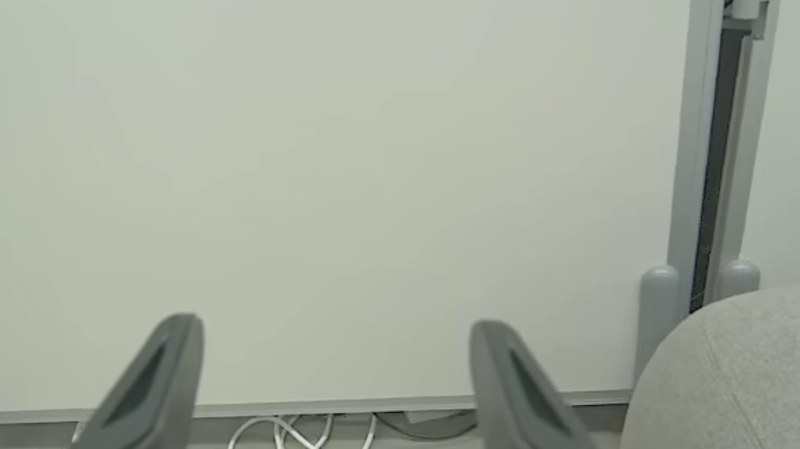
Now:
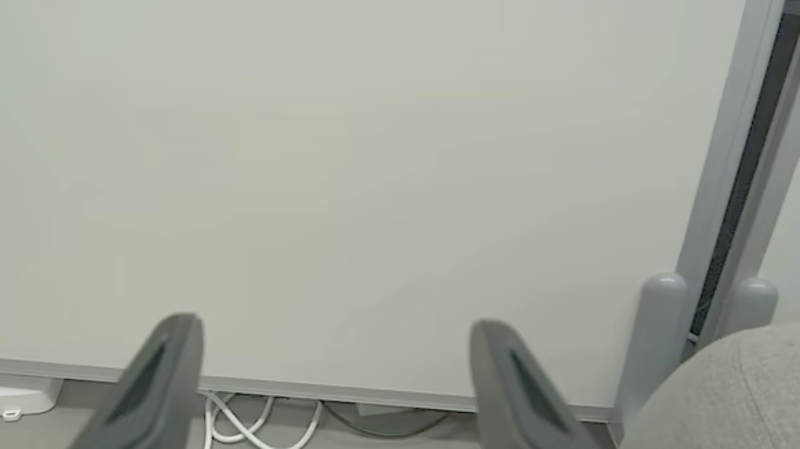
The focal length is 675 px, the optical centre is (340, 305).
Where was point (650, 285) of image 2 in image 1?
[647, 278]
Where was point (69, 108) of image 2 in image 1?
[137, 189]
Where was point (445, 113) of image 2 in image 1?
[450, 155]
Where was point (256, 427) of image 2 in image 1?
[321, 443]
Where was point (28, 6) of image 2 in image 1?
[97, 112]
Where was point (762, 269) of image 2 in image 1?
[741, 251]
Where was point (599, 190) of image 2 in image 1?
[590, 202]
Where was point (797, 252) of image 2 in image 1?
[771, 232]
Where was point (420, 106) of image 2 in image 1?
[428, 152]
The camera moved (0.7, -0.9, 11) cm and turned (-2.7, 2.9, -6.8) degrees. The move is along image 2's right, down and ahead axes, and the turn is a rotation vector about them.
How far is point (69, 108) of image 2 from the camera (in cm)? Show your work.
Match in image 1: (137, 189)
Lens distortion: small
Corrected for the turn = (137, 189) rotated by (2.7, -2.9, 6.8) degrees = (115, 128)
Disparity in x = 115 − 69 = 46 px
Pixels from centre = 115 − 340 = -225 px
Depth = (focal length × move right − pixels from centre × move ahead) ÷ disparity = (675 × 0.7 − (-225) × 11) ÷ 46 = (472.5 − (-2475)) ÷ 46 = 2947.5 ÷ 46 = 64.1 cm
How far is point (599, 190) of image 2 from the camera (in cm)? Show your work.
Match in image 1: (590, 202)
Lens distortion: small
Corrected for the turn = (590, 202) rotated by (2.7, -2.9, 6.8) degrees = (566, 200)
Disparity in x = 566 − 599 = -33 px
Pixels from centre = 566 − 340 = 226 px
Depth = (focal length × move right − pixels from centre × move ahead) ÷ disparity = (675 × 0.7 − 226 × 11) ÷ (-33) = (472.5 − 2486) ÷ (-33) = -2013.5 ÷ (-33) = 61.0 cm
